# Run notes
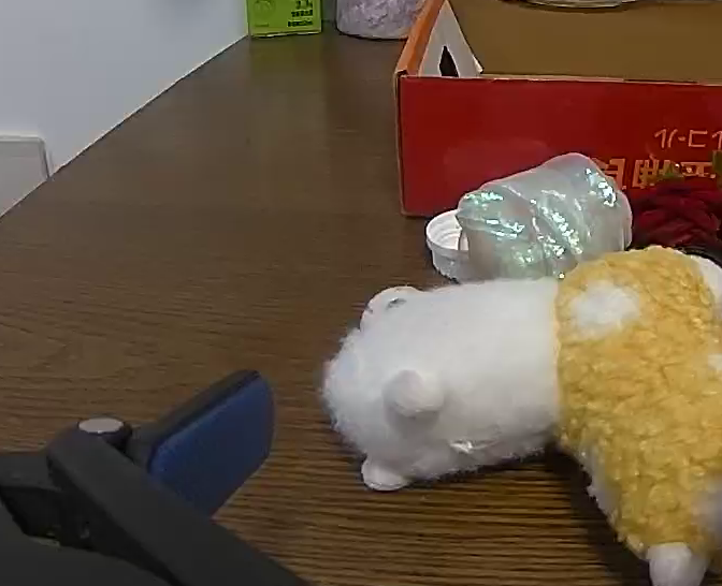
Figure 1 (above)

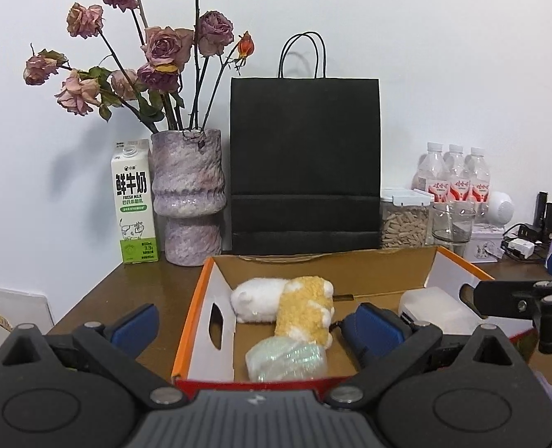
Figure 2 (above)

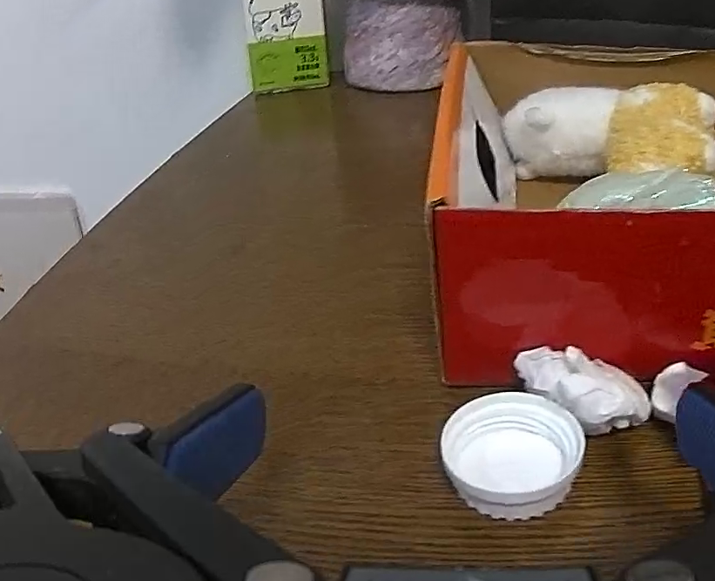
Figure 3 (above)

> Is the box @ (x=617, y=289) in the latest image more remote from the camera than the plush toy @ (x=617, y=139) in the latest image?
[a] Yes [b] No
b
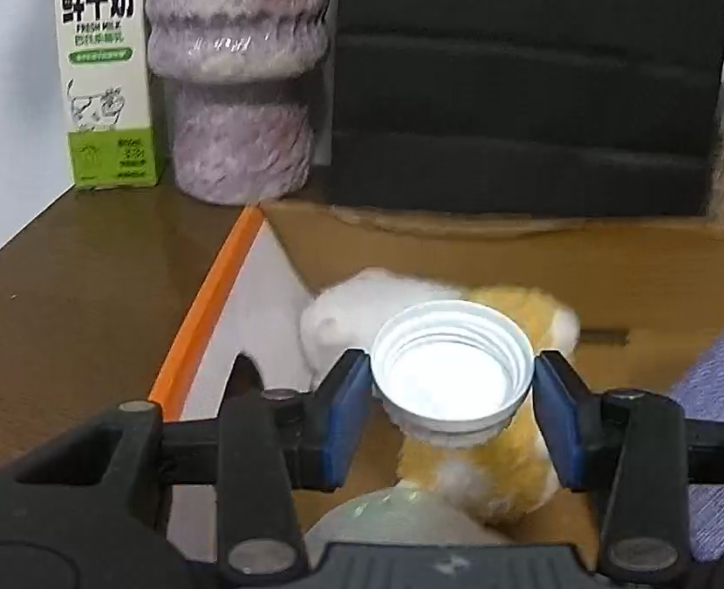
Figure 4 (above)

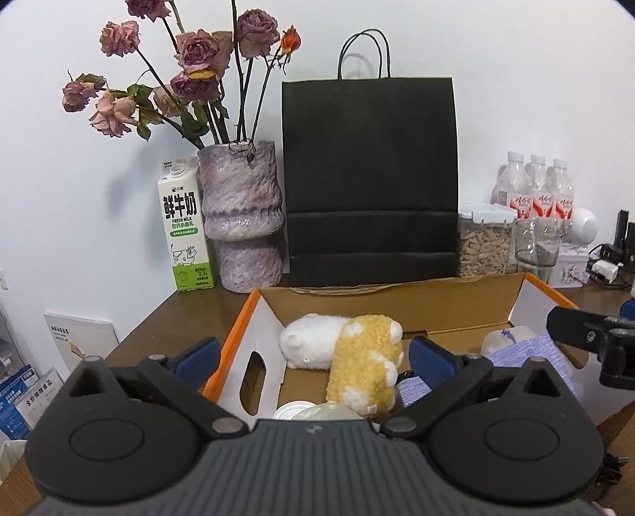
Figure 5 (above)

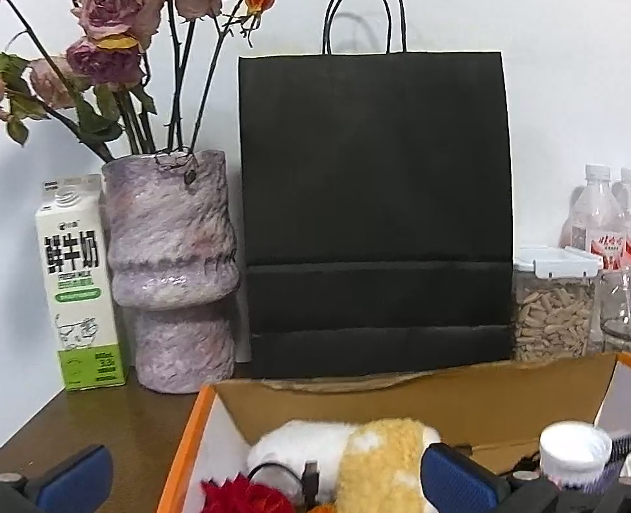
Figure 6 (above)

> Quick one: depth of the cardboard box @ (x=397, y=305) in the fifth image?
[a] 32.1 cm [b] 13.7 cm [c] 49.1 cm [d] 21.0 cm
a
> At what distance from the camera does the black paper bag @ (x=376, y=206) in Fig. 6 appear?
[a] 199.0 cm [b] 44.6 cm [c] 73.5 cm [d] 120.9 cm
b
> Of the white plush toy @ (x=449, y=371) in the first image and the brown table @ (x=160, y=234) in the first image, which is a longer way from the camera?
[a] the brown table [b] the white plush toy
a
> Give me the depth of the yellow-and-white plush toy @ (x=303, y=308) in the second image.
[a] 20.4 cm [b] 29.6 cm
b
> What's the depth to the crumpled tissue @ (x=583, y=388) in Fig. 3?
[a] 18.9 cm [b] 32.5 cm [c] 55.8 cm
a
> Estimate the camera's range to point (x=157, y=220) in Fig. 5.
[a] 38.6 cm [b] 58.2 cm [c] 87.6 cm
b
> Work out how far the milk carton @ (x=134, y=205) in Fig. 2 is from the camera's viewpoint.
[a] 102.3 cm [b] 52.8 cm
b
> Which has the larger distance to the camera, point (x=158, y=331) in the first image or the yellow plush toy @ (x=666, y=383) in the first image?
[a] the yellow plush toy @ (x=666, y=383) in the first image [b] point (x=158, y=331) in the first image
b
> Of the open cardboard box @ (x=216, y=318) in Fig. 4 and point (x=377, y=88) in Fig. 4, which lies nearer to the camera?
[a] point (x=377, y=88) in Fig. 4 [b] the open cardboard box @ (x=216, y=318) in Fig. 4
b
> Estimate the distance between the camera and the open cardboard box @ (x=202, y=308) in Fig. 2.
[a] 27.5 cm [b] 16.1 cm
a
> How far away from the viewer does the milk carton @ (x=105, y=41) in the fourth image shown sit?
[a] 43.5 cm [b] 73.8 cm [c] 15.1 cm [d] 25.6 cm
a
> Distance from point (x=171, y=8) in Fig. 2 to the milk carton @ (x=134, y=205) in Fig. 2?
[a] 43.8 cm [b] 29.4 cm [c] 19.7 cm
a
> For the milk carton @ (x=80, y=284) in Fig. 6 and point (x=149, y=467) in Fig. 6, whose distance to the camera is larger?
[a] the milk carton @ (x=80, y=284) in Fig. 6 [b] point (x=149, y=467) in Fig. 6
a
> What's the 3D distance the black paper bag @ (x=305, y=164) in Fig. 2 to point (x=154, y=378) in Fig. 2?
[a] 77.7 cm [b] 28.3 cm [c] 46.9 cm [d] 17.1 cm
c
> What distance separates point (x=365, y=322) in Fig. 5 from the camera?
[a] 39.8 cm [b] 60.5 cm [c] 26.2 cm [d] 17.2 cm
c
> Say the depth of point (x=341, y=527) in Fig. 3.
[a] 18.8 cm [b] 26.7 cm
a
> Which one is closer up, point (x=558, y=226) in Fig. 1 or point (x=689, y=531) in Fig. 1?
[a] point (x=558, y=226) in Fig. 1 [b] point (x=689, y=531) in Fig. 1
b
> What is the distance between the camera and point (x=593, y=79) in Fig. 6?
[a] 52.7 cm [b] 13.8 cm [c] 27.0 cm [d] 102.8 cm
a
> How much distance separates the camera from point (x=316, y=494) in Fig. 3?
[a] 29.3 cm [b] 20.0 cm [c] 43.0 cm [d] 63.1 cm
b
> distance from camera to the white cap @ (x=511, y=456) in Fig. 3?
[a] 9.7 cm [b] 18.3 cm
b
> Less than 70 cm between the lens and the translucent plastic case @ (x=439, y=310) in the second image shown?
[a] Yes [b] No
a
